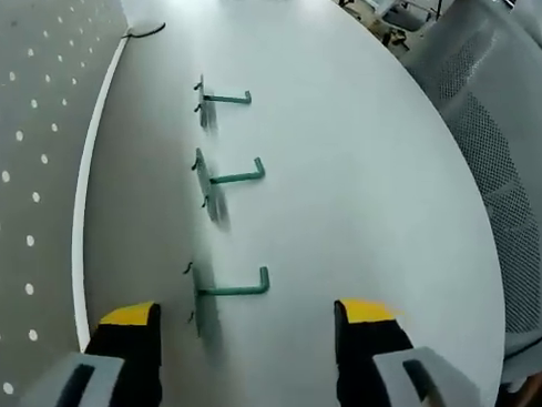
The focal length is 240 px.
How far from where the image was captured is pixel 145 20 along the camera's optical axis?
0.240 m

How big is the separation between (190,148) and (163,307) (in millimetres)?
109

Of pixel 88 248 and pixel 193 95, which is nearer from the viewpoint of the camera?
pixel 88 248

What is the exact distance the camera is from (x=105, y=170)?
0.471 feet

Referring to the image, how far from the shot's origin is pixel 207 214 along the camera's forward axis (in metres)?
0.139

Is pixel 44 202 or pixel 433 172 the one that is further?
pixel 433 172

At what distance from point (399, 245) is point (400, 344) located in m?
0.092

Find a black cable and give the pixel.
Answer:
(149, 33)

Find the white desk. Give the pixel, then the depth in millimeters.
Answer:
(354,146), 170 millimeters

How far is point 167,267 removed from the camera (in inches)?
4.92

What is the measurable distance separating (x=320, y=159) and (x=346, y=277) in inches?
3.24

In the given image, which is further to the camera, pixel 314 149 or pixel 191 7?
pixel 191 7

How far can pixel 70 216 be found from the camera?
11.4 cm

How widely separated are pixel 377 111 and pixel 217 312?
0.206m

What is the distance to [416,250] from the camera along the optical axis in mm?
144

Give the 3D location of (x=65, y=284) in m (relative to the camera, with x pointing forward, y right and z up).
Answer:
(0.095, -0.122, -0.052)

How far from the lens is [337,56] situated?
219 mm

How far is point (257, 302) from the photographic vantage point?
0.124m

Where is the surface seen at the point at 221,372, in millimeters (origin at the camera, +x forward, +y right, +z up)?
(106, -25, -96)

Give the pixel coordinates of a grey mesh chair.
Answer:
[509,146]
